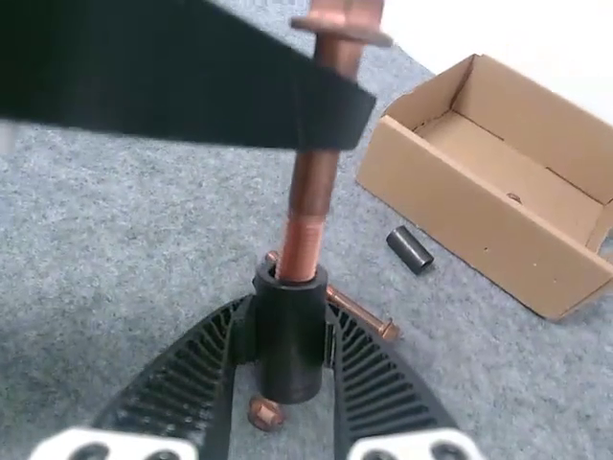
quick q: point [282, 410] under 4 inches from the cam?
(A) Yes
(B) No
B
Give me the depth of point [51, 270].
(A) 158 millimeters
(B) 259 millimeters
B
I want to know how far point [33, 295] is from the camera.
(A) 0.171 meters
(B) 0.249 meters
B
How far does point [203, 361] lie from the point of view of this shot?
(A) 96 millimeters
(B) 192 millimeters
A
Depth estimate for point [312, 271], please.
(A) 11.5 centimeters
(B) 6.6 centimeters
A
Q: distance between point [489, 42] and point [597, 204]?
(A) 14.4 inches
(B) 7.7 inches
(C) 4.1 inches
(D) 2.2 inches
B
